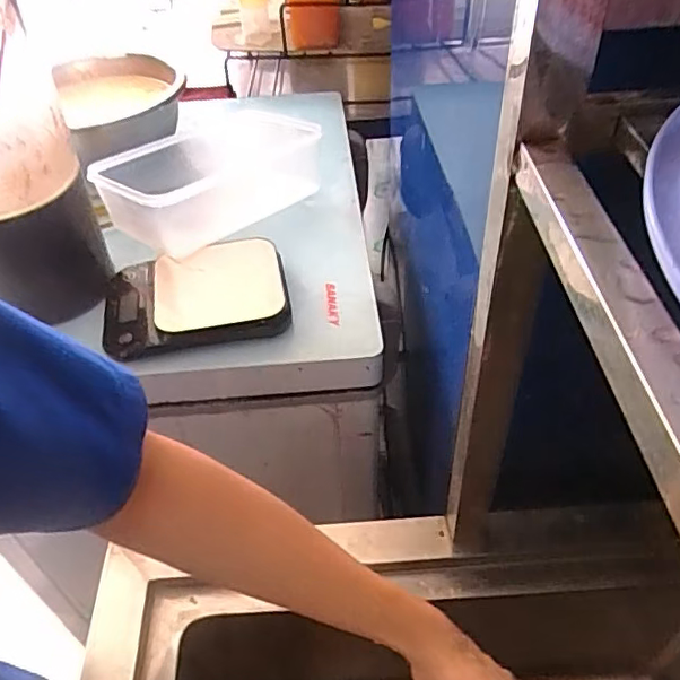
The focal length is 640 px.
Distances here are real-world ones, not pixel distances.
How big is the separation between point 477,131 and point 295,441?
725 mm

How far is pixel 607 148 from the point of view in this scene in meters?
0.328

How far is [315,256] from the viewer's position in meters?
0.754

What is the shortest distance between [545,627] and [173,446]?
0.431 metres

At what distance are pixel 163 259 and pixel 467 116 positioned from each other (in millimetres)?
675

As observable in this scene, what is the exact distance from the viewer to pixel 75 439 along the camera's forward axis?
0.330 m

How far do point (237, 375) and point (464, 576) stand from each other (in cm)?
28.8

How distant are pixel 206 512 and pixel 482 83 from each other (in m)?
0.915

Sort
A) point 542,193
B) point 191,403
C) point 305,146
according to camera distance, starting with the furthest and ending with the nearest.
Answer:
point 305,146 > point 191,403 > point 542,193

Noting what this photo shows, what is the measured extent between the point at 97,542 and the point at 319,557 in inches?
28.66

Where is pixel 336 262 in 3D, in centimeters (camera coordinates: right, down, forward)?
(-0.5, -9.0, 74.3)

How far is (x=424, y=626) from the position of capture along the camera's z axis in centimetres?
41.7

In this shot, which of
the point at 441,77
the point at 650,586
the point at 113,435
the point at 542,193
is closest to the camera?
the point at 542,193

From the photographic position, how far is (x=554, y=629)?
24.50 inches

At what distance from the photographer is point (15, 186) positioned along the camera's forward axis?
0.569 meters

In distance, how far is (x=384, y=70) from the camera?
1201 mm

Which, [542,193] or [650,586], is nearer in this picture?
[542,193]

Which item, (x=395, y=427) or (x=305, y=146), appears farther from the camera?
(x=395, y=427)

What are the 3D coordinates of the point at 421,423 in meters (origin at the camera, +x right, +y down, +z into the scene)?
(0.201, 0.203, 1.560)

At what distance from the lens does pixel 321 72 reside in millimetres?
1228

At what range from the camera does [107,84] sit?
0.988 metres

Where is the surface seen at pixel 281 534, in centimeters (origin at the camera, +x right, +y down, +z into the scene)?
(-3.7, 12.3, 40.1)

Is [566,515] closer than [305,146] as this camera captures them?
Yes
